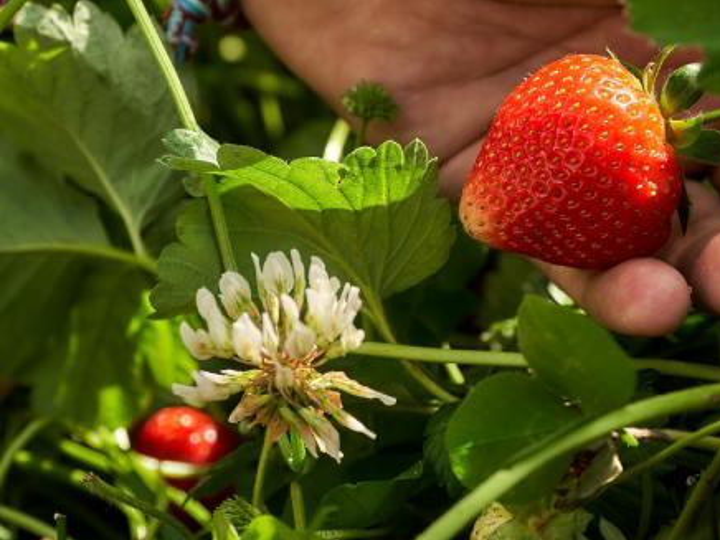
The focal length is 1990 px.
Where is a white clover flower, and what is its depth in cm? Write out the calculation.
Location: (281, 350)
Opposite edges: (235, 271), (341, 458)
Apparent size = √((341 - 235)² + (458 - 271)²) = 215 px
True size ≈ 3.5 cm
Depth = focal length · true size / apparent size = 1990 · 3.5 / 215 = 32.4 cm
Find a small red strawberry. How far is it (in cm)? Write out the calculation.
Location: (575, 169)
Opposite edges: (489, 245), (653, 98)
Apparent size = √((653 - 489)² + (245 - 98)²) = 220 px
True size ≈ 4.0 cm
Depth = focal length · true size / apparent size = 1990 · 4.0 / 220 = 36.2 cm
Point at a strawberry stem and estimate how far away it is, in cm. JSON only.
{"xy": [705, 491], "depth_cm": 32.9}
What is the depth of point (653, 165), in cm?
35.6
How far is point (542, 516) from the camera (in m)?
0.339
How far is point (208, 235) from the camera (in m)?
0.366
